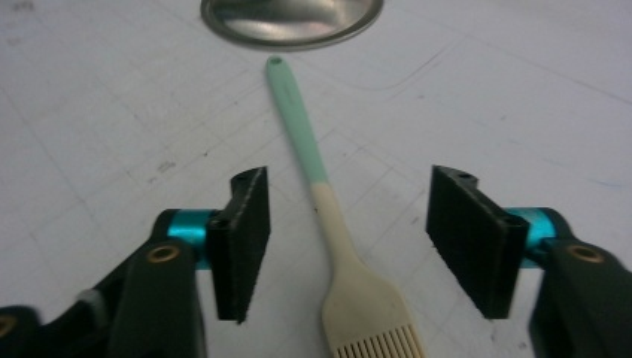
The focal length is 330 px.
Query: depth of the surface at <154, 49>
Result: approx. 227 mm
Query: depth of the surface at <112, 35>
Result: approx. 239 mm
Query: depth of the surface at <345, 334>
Result: approx. 119 mm
Query: depth of the surface at <421, 290>
Result: approx. 129 mm
Query: depth of the surface at <221, 93>
Result: approx. 199 mm
